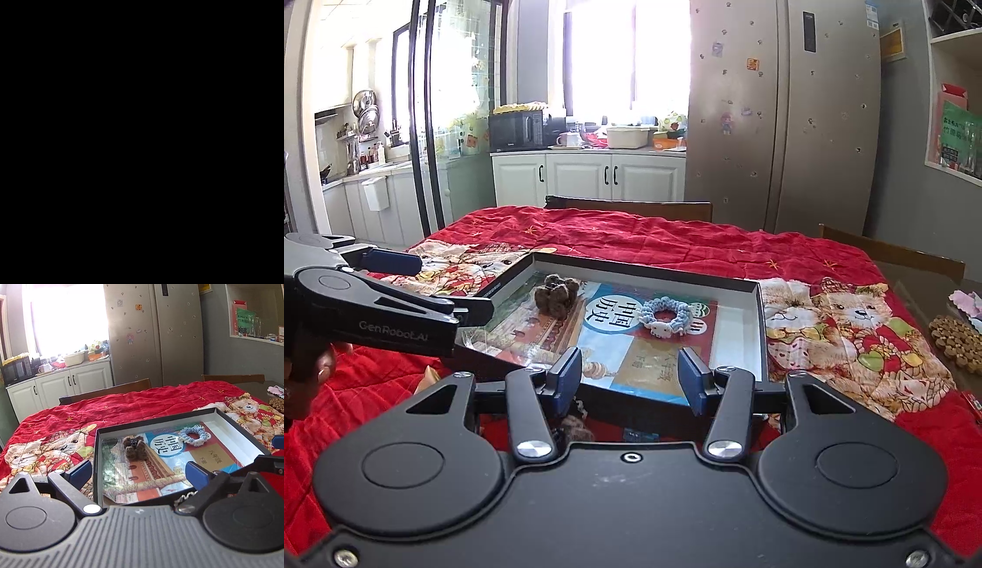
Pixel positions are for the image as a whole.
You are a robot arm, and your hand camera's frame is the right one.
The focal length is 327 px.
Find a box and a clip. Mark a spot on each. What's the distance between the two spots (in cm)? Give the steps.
Box: pixel (759, 332), depth ≈ 31.4 cm
Clip: pixel (557, 297), depth ≈ 36.5 cm
Offset across the image ≈ 21.9 cm
Depth offset = 36.5 - 31.4 = 5.1 cm
Straight-line distance = √(offset across the image² + depth offset²) = √(21.9² + 5.1²) = 22.5 cm
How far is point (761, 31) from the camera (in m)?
1.011
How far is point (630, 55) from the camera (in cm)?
191.4
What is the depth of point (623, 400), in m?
0.227
